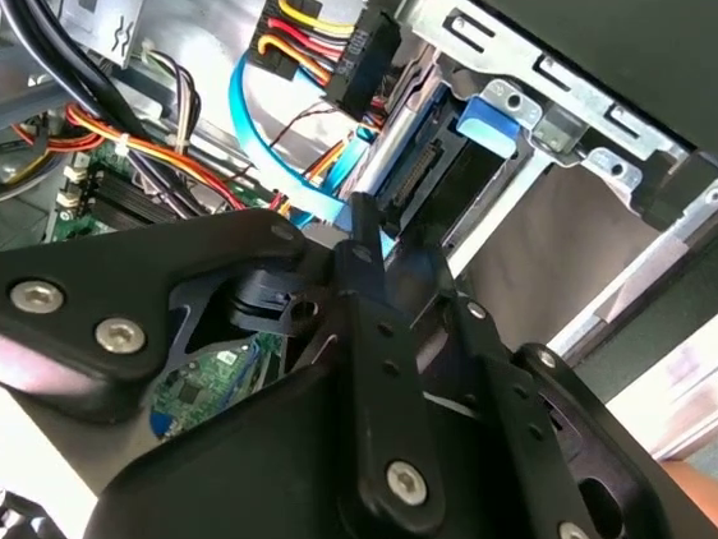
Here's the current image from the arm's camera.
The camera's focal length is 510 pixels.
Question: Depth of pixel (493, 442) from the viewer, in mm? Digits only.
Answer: 85

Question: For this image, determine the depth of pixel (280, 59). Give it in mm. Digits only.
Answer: 143

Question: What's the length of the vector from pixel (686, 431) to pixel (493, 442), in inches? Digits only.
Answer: 15.9

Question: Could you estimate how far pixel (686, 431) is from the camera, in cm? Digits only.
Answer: 39.8

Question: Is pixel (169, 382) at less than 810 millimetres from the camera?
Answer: Yes.

